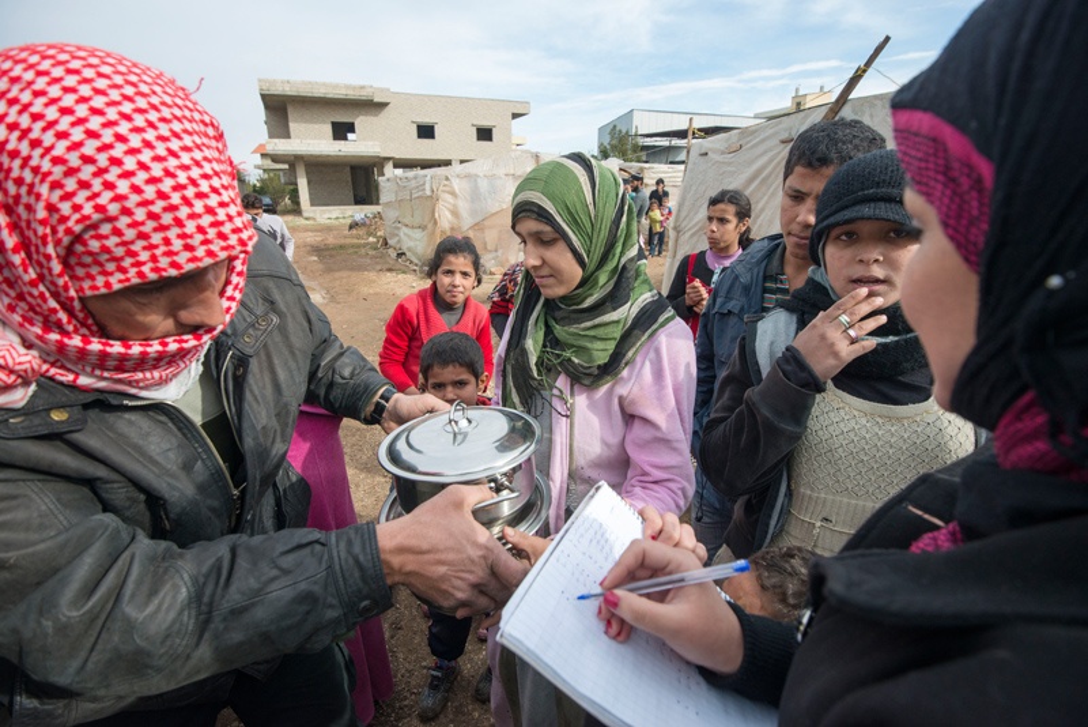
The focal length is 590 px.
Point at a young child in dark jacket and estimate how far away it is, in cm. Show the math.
Location: (467, 388)
Opposite edges: (434, 718), (453, 331)
Apparent size = √((453 - 434)² + (718 - 331)²) = 387 px
True size ≈ 94.7 cm
Distance from the camera = focal length · true size / apparent size = 590 · 94.7 / 387 = 144.4 cm
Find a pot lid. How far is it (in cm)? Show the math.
Location: (460, 444)
Opposite edges: (378, 456), (539, 433)
Apparent size = √((539 - 378)² + (456 - 433)²) = 163 px
True size ≈ 22.4 cm
Distance from the camera = focal length · true size / apparent size = 590 · 22.4 / 163 = 81.1 cm
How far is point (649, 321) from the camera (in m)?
0.98
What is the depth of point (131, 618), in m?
0.63
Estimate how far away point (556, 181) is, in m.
0.98
